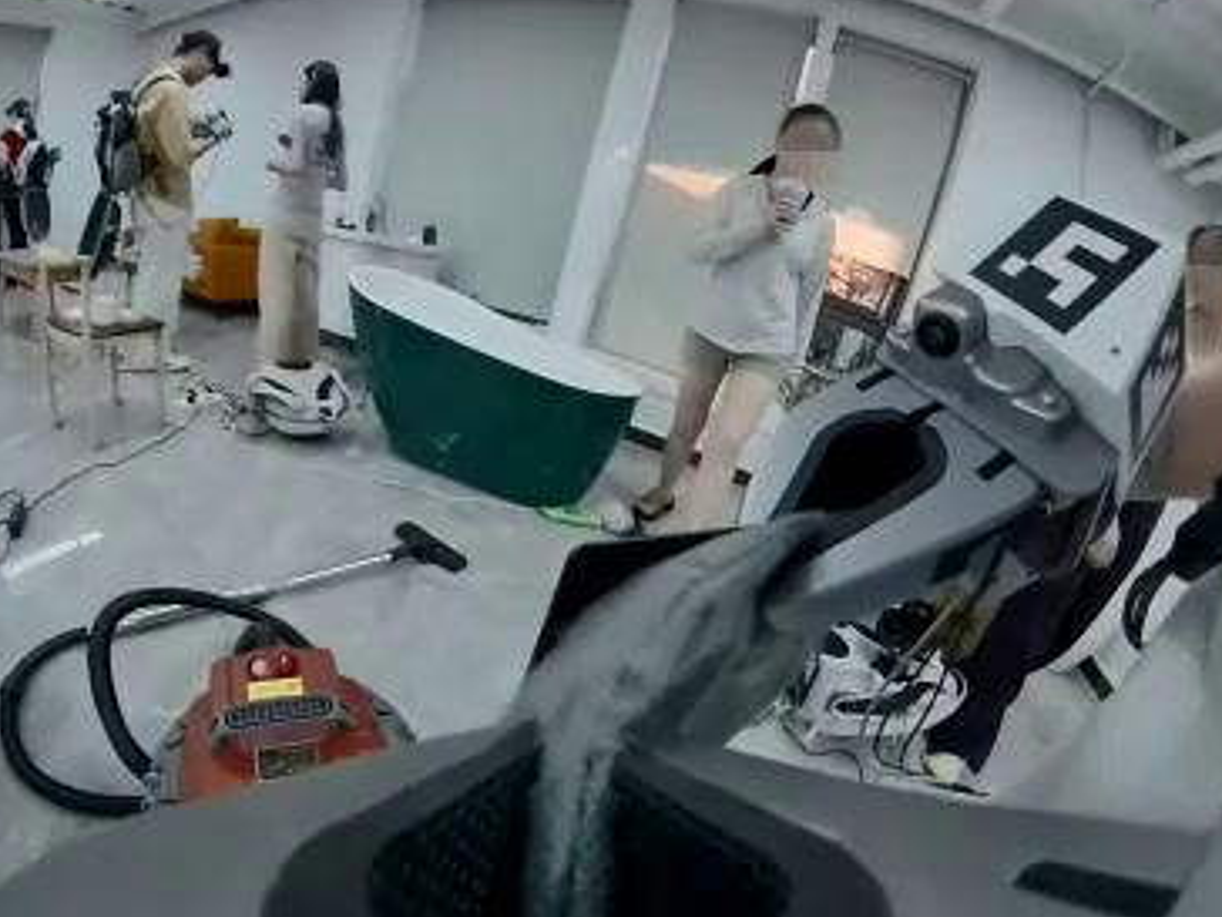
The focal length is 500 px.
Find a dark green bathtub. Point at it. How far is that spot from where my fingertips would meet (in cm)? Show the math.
Where the fingertips would meet: pixel (586, 711), depth ≈ 11.0 cm
Dark green bathtub: pixel (498, 408), depth ≈ 175.1 cm
Forward = object depth − fingertip depth = 175.1 − 11.0 = 164.1 cm
Right of the fingertips ≈ -19.7 cm
Down from the fingertips ≈ -30.4 cm
Total distance = √(forward² + right² + down²) = √(164.1² + (-19.7)² + (-30.4)²) = 168.1 cm
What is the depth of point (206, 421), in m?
1.854
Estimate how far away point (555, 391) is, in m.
1.681
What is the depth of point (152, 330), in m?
1.550
